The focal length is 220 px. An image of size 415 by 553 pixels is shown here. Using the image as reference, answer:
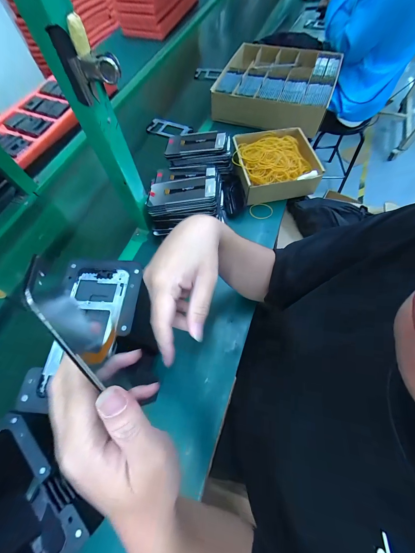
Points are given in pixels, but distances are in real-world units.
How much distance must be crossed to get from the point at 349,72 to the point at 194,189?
3.423 ft

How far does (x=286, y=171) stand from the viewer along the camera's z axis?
0.541 meters

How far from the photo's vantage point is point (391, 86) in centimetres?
107.3

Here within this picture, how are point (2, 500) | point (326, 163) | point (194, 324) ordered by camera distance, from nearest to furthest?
point (194, 324) → point (2, 500) → point (326, 163)

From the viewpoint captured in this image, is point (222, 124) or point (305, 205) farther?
point (222, 124)

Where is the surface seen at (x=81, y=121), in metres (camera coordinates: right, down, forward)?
(-0.189, -0.232, 0.322)

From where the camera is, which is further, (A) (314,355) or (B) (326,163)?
(B) (326,163)

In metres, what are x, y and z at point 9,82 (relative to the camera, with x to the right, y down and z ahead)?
(-1.117, -1.096, 1.211)

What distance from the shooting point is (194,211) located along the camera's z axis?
485mm

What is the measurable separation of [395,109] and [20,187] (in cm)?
274.4

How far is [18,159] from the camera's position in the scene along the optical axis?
24.47 inches

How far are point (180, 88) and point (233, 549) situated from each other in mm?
1262

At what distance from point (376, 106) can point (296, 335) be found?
57.04 inches

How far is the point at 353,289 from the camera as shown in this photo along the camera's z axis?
0.246 metres

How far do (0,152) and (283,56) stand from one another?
3.232 ft

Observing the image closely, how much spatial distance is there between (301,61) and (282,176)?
22.87 inches

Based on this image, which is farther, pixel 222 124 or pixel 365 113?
pixel 365 113

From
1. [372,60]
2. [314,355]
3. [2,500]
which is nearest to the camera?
[314,355]

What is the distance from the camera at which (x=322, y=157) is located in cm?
169.1

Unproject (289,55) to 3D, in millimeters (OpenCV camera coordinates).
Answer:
(306, -826, 807)

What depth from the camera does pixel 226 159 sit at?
0.549 meters

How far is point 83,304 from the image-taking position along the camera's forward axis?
289 mm

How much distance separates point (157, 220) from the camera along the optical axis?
50.9 cm
